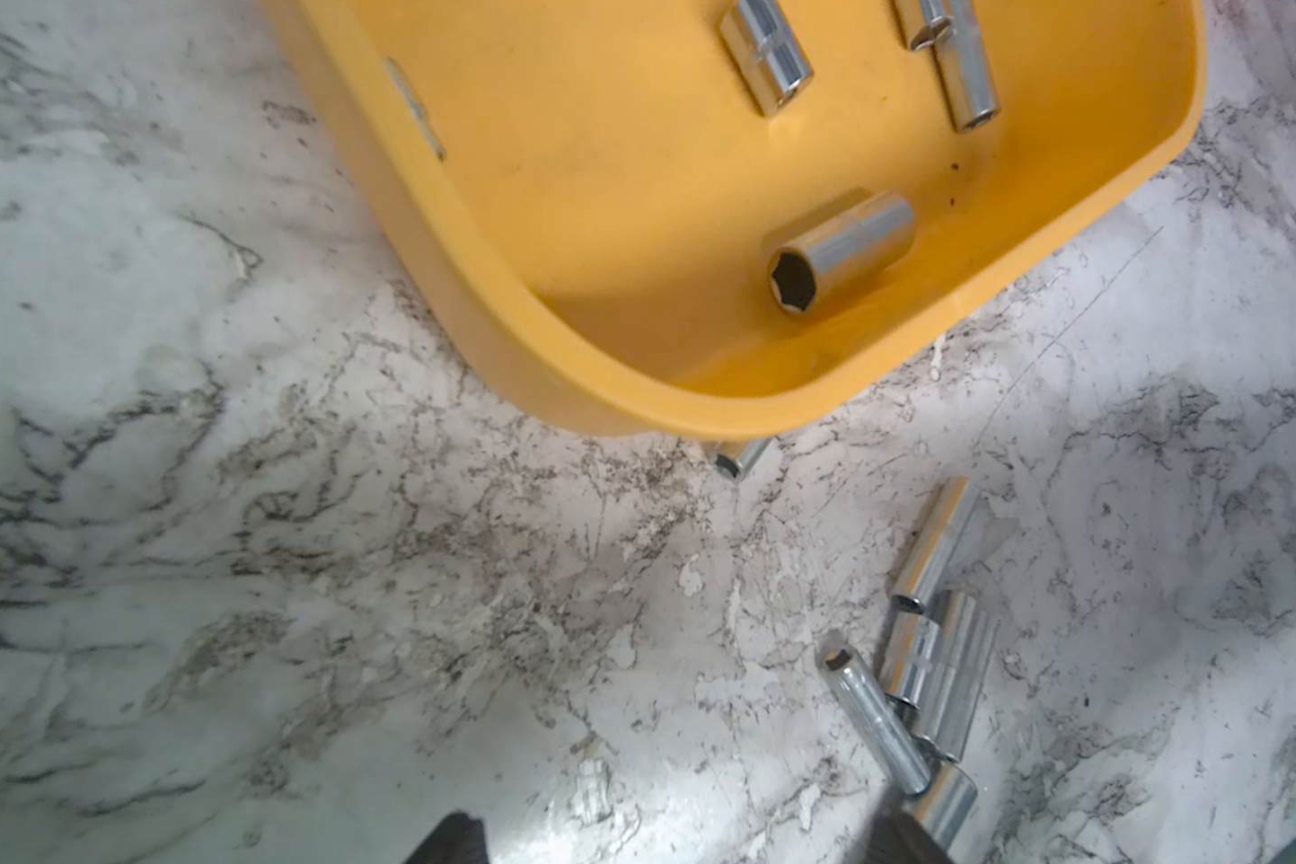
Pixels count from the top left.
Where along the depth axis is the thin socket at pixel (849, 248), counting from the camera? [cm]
Depth: 16.4 cm.

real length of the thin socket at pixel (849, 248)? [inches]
About 1.9 in.

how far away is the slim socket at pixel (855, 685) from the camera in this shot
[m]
Roughly 0.169 m from the viewpoint.

